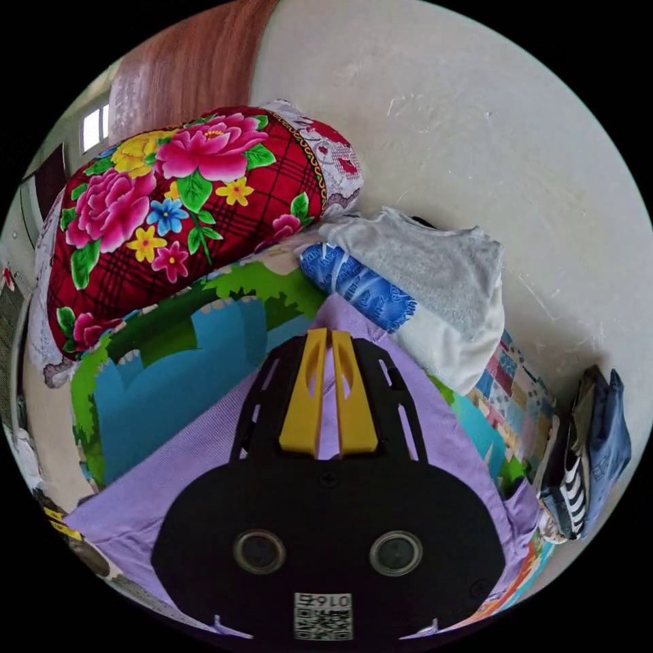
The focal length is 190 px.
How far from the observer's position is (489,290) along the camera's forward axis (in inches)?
11.38

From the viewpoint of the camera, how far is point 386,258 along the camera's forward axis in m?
0.32

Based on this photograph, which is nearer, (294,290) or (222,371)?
(222,371)

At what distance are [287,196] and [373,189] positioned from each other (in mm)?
322

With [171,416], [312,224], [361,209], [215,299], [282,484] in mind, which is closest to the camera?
[282,484]

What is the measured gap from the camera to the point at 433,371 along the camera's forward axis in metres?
0.29

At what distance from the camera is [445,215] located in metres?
0.42

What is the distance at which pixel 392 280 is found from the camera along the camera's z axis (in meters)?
0.31

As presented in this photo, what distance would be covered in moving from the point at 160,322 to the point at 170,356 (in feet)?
0.27

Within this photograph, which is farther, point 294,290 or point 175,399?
point 294,290

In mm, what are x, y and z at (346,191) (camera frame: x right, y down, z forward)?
(53, -421, 485)

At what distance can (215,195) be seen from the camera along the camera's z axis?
303mm

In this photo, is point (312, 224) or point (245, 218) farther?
point (312, 224)

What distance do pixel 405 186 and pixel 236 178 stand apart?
0.47 meters

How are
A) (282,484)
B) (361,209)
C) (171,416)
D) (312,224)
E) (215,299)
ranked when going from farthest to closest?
(361,209), (312,224), (215,299), (171,416), (282,484)

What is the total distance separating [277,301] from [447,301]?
0.32 meters

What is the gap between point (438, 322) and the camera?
292mm

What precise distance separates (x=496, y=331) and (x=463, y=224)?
31.8cm

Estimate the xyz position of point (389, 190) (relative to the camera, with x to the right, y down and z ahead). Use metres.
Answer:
(0.191, -0.444, 0.491)

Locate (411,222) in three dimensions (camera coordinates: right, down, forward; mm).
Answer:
(207, -273, 406)

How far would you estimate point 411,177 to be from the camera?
42.2 centimetres

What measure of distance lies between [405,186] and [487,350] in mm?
506

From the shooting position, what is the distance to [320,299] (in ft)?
1.29
